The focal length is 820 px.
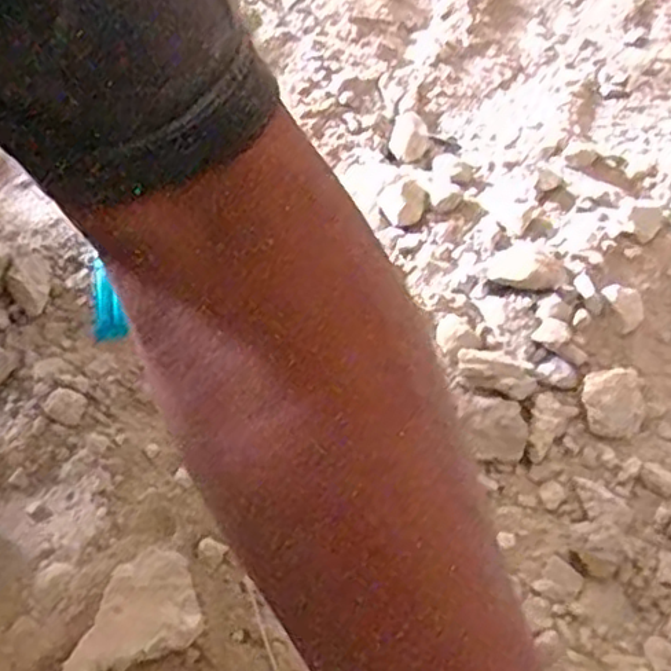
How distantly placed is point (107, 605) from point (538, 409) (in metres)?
0.28

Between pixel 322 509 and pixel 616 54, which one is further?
pixel 616 54

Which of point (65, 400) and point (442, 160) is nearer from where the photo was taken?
point (65, 400)

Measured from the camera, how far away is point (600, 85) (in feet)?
2.27

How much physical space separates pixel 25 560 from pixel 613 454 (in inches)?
13.99

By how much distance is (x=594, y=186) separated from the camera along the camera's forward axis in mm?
607

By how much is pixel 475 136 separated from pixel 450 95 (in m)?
0.05

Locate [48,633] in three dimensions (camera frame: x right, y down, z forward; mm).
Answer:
(-155, 161, 458)

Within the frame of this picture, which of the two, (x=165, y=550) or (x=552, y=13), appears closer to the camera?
(x=165, y=550)

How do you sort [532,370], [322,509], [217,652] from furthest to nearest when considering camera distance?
[532,370] → [217,652] → [322,509]

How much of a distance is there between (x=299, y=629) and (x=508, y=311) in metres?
0.34

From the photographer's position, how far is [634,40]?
28.42 inches

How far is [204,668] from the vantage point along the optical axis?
17.85 inches

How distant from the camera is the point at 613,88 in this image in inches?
27.08

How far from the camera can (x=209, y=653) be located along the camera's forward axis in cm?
45.7

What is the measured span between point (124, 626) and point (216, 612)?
5.1 centimetres

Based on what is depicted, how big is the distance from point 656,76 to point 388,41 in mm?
236

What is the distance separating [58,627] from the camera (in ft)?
1.51

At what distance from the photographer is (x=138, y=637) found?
1.462 feet

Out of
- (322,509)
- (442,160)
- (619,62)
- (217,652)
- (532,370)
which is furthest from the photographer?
(619,62)

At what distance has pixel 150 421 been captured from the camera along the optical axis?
52.7 cm

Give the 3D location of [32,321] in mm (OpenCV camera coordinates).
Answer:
(-209, -10, 575)

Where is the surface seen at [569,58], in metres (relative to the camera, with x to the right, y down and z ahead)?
(0.207, -0.244, 0.708)
